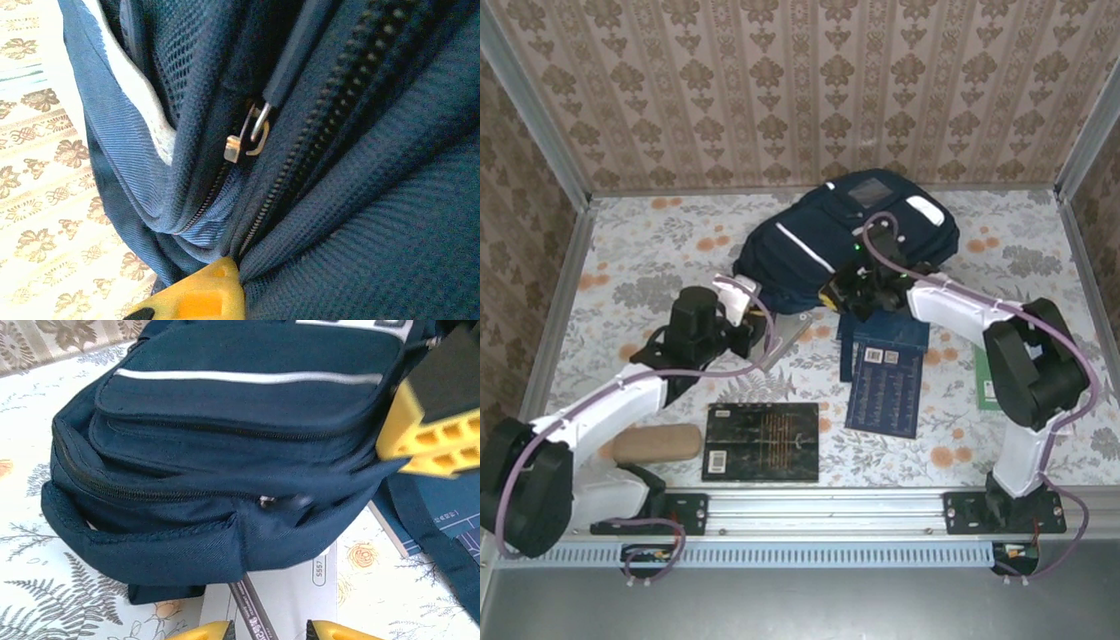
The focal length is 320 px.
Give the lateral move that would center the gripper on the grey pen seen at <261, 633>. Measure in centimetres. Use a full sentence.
Measured left/right from the fingertips, the grey pen seen at <261, 633> sits 0.5 centimetres left.
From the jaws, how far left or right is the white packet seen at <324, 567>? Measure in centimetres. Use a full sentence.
The lateral move that lines the hand up with the white packet seen at <324, 567> is 4.3 centimetres right.
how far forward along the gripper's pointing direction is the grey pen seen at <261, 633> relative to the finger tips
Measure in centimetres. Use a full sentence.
Projected onto the approach axis, the distance from the fingertips to the grey pen seen at <261, 633> comes to 9.2 centimetres.
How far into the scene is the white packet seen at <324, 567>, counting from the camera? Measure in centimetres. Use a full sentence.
Looking through the camera, the white packet seen at <324, 567> is about 24.7 centimetres away.
